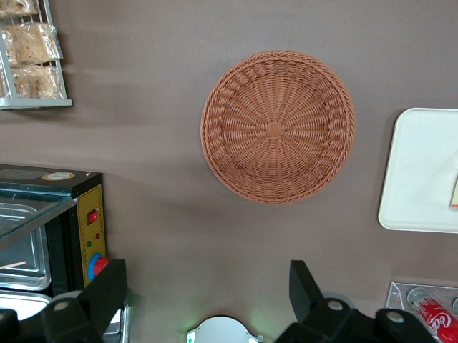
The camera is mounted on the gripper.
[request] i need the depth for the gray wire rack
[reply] around 21.1 inches
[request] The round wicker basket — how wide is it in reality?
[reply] around 11.4 inches
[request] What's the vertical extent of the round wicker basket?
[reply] around 2.4 inches
